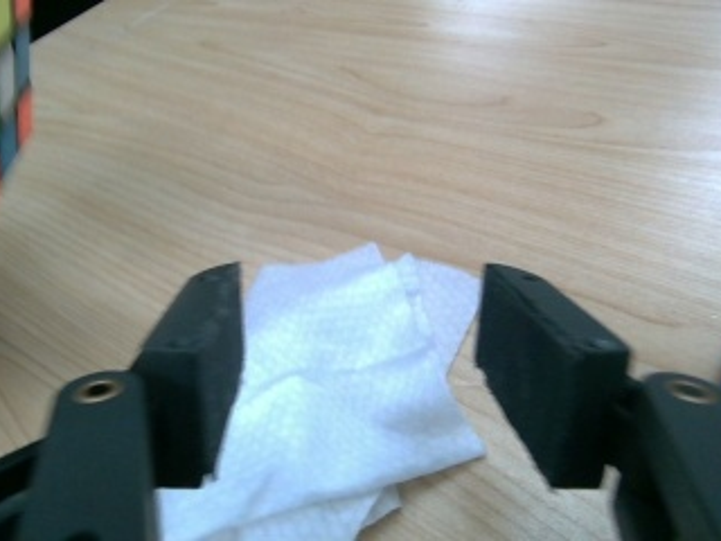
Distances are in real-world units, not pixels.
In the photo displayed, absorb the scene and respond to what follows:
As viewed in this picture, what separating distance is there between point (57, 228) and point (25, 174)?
0.062 meters

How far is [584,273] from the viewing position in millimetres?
171

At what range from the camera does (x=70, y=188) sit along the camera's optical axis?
0.243m

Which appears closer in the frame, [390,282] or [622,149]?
[390,282]

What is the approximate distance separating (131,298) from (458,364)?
0.128 meters

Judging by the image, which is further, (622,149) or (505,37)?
(505,37)

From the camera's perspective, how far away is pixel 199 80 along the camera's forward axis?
29.7 cm

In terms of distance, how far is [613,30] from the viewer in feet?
0.867

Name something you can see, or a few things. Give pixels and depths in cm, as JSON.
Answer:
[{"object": "crumpled wipe", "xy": [341, 382], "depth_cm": 15.6}]

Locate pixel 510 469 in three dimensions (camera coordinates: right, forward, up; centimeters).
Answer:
(4.0, 13.5, -5.4)

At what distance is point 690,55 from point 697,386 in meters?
0.235

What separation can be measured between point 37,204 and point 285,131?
5.26 inches

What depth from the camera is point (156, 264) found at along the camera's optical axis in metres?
0.201

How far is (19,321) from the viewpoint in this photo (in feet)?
0.624

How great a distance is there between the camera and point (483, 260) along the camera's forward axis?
0.180 meters

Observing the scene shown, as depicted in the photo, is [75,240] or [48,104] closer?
[75,240]

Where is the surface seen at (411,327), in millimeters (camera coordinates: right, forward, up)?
(17, 166, -19)

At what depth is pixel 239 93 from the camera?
10.99 inches
